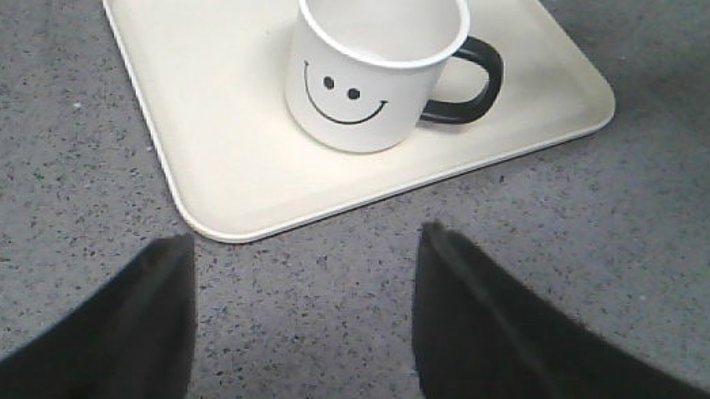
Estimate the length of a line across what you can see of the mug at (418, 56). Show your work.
Actual span ≈ 11.6 cm
Opposite edges: (293, 40), (502, 67)
Span in the image = √((502 - 293)² + (67 - 40)²) = 211 px
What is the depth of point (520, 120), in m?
0.440
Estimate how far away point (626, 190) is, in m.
0.421
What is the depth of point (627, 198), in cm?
41.7
